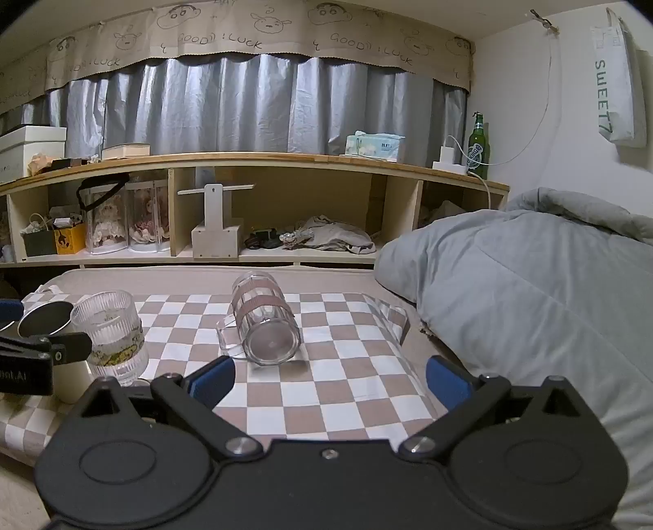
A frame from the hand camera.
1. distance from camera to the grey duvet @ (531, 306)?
Around 0.380 m
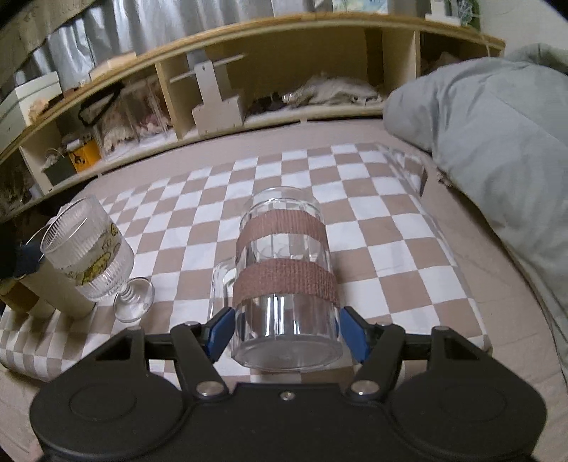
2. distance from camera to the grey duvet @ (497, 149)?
Around 0.276 m
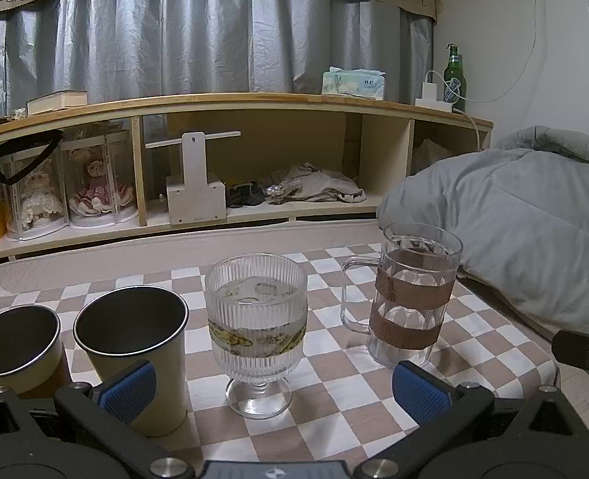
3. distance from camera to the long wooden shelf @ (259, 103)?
Around 0.738 m
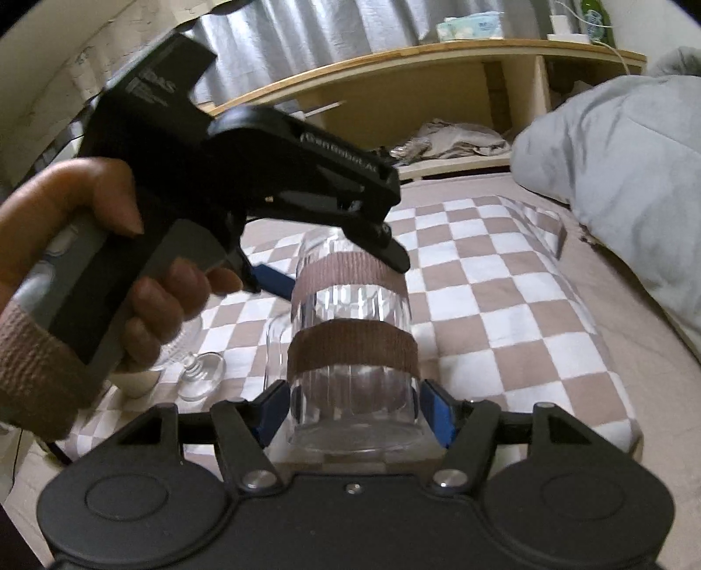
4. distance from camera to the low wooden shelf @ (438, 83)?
Around 0.739 m
